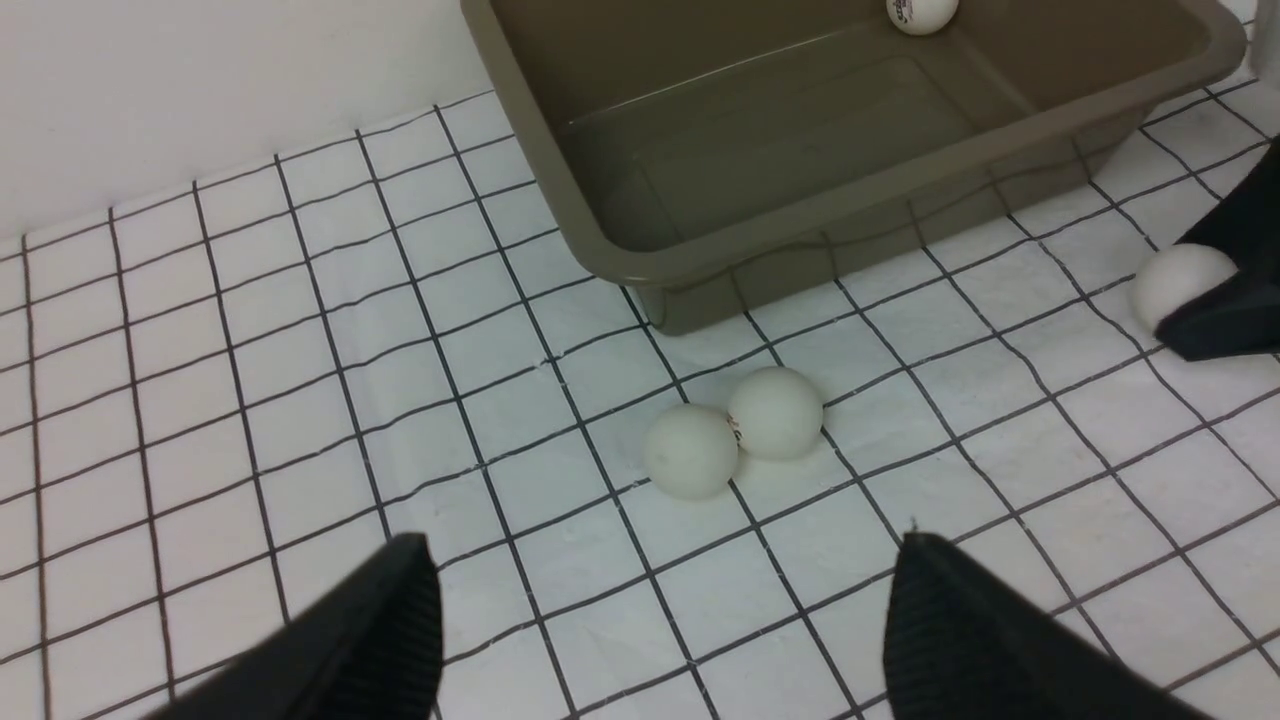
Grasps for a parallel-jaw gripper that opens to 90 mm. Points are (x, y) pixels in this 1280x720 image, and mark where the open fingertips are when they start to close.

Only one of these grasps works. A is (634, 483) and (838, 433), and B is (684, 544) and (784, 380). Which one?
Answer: A

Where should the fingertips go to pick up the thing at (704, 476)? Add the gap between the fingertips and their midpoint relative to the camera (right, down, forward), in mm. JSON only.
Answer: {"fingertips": [[634, 482], [827, 410]], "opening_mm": 90, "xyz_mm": [38, 32, 387]}

